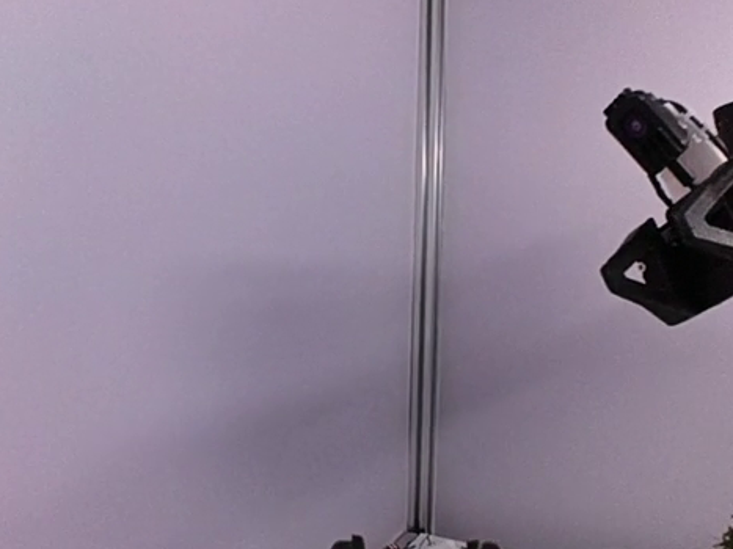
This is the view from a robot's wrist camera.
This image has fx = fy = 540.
### How far from the camera would you say the spot at pixel x=620, y=204 is?
64.0 cm

### Between the spot at pixel x=724, y=377 and the spot at pixel x=557, y=529, which is at greater depth?
the spot at pixel x=557, y=529

### What's the z-distance of the spot at pixel x=277, y=389 from the camera?
50.6 cm

### Tell me the depth offset from the spot at pixel x=132, y=165 to the spot at pixel x=686, y=427.
23.3 cm

### Estimate the camera's range to the spot at pixel x=702, y=527.
57.2 cm

### distance the spot at pixel x=277, y=389 and the spot at pixel x=557, y=529
47.4 cm

### How far are the spot at pixel x=686, y=427 and the spot at pixel x=132, y=165 from each other?
69.1 cm

